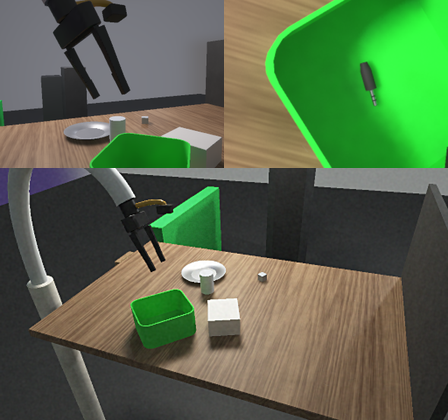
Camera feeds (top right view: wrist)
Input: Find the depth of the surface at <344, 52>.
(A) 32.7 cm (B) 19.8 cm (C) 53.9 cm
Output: A
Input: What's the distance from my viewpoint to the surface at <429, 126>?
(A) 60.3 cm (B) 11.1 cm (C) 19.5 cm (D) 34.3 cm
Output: D
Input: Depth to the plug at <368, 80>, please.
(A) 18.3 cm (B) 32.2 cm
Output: B
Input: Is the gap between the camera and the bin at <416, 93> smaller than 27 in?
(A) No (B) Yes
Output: B
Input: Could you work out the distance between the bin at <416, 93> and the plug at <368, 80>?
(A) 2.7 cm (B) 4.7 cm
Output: B
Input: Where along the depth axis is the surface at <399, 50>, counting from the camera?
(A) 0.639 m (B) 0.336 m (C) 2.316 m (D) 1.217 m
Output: B
